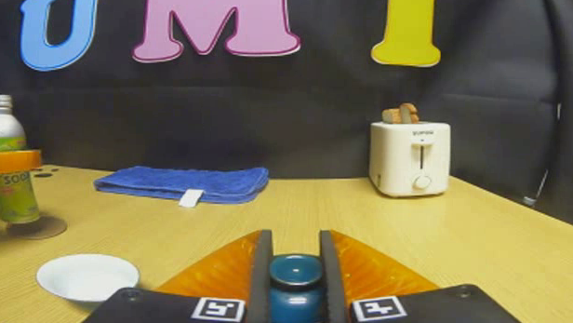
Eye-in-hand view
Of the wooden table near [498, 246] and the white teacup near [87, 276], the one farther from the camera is the wooden table.
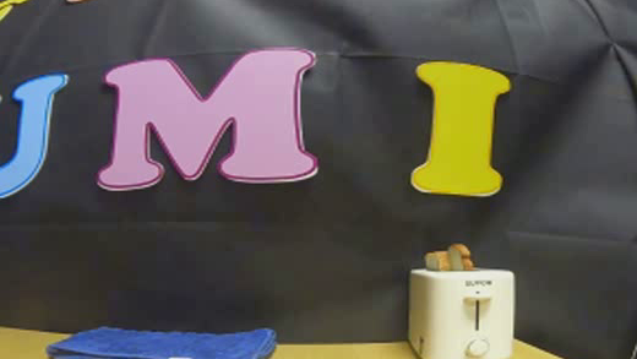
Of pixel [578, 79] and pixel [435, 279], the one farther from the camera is pixel [578, 79].
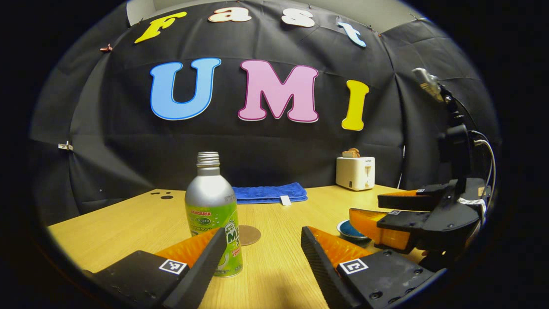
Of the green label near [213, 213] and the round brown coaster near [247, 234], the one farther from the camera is the round brown coaster.
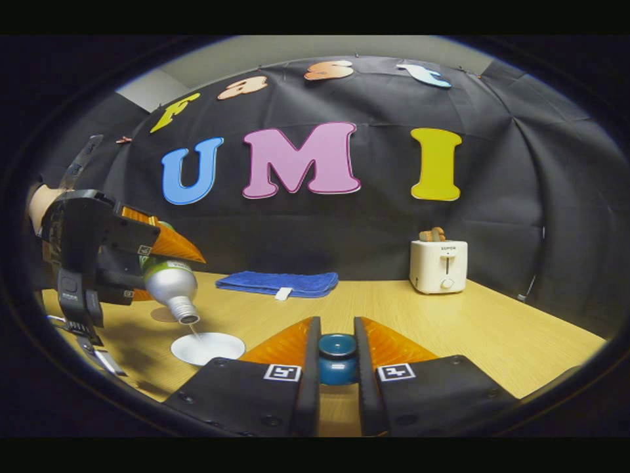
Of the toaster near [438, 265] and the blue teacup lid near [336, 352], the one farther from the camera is the toaster.
